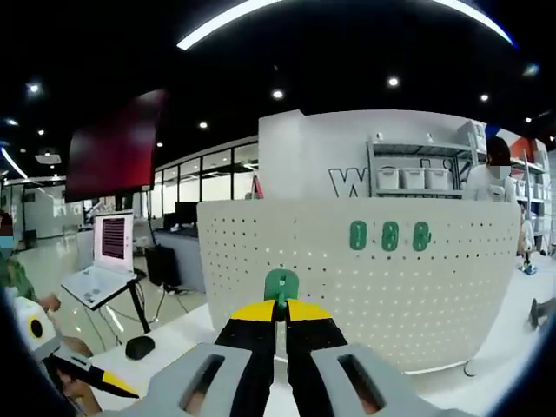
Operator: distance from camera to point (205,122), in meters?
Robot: 2.900
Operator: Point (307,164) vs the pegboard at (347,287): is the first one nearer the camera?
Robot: Nope.
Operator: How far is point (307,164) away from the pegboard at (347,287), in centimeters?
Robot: 261.2
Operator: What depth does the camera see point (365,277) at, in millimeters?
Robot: 257
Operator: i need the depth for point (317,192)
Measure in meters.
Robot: 2.701
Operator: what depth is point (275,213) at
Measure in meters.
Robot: 0.314
